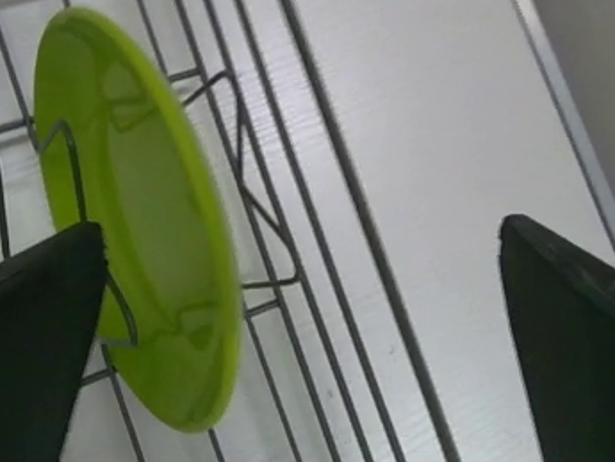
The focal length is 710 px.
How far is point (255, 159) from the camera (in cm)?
33.5
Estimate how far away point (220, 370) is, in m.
0.205
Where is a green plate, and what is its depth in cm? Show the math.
Location: (147, 173)
Opposite edges: (76, 7), (214, 424)
Size in the image = sqrt((214 - 76)**2 + (424 - 7)**2) = 439 px
Actual size ~ 13.6 cm
Distance = focal length * actual size / size in the image = 710 * 13.6 / 439 = 22.0 cm
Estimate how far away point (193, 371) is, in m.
0.219
